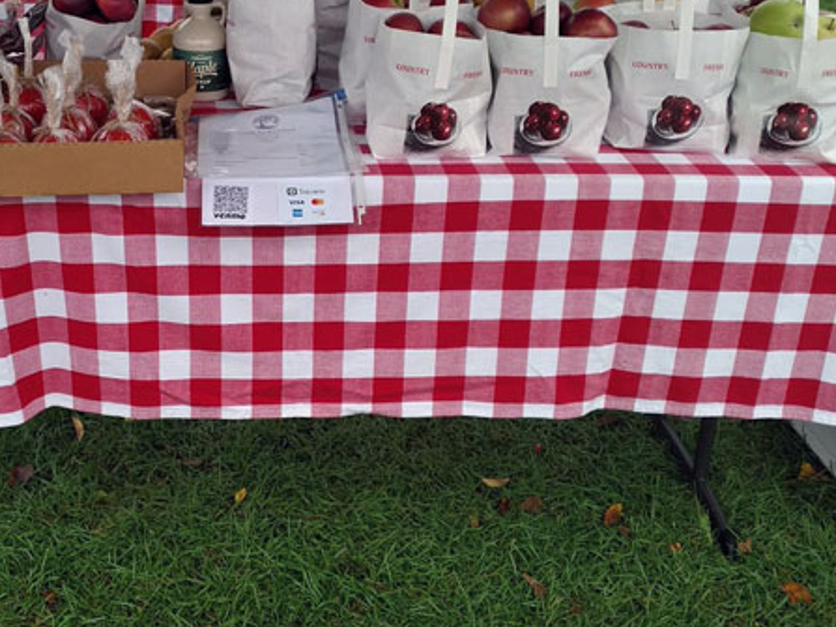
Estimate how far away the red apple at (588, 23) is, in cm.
245.1
